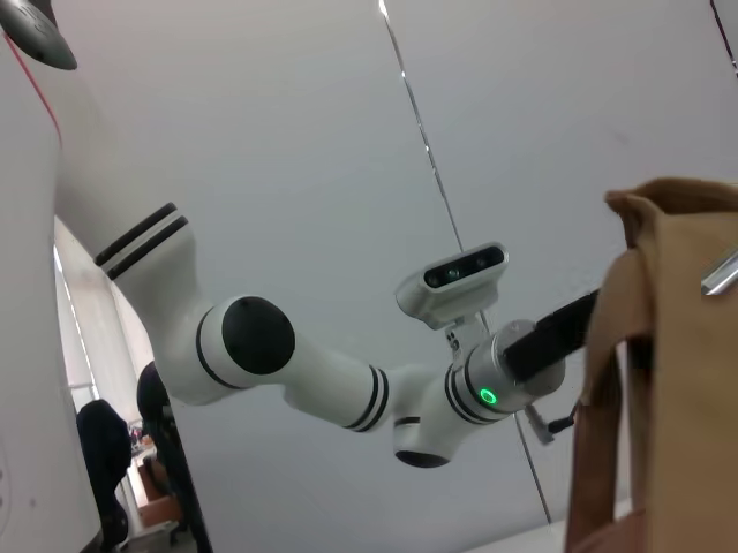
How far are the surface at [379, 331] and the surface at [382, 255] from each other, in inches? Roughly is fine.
4 in

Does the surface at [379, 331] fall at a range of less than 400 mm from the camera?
No

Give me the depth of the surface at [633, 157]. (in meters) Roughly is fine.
0.92 m

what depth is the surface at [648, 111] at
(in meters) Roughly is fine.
0.92 m

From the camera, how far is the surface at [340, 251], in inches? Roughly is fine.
35 in

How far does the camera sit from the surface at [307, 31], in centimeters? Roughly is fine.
91 cm

